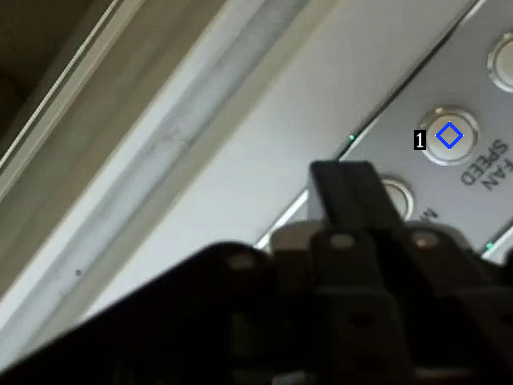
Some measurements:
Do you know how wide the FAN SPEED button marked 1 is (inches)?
0.6 in
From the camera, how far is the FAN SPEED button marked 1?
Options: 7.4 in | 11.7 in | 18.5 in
7.4 in
